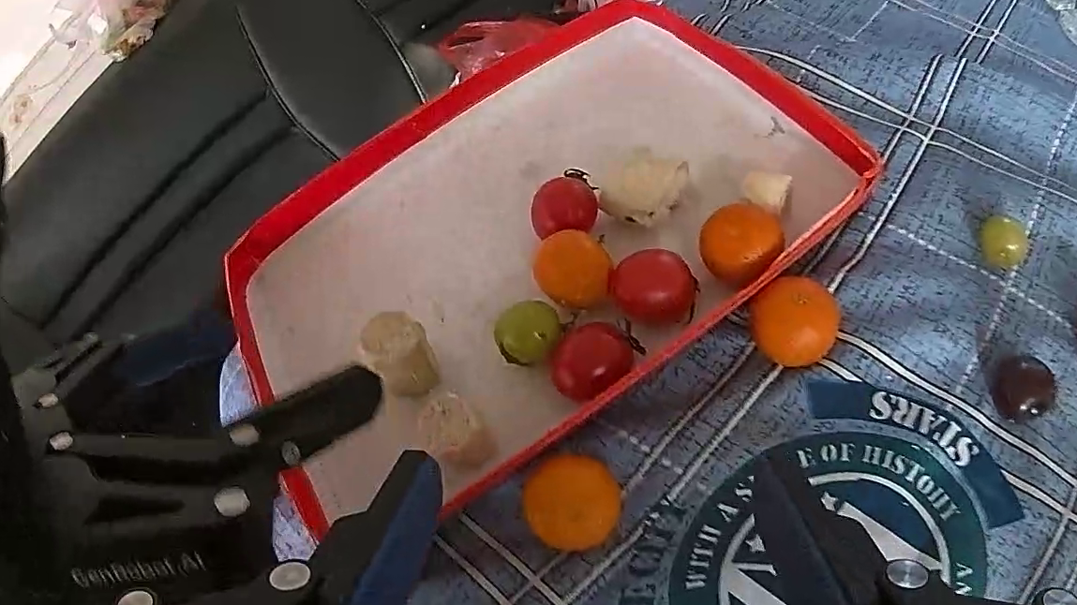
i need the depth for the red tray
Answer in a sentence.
The distance from the camera to the red tray is 30.1 cm.
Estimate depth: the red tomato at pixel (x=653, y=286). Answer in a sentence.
The distance between the lens and the red tomato at pixel (x=653, y=286) is 22.9 cm.
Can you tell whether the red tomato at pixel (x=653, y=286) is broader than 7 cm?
No.
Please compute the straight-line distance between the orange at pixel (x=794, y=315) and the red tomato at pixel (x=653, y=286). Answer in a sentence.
The direct distance between the orange at pixel (x=794, y=315) and the red tomato at pixel (x=653, y=286) works out to 5.7 cm.
